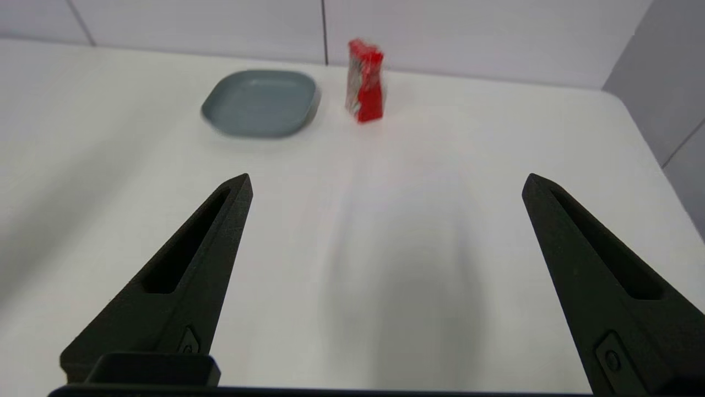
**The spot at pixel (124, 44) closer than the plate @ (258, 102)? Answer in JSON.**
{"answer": false}

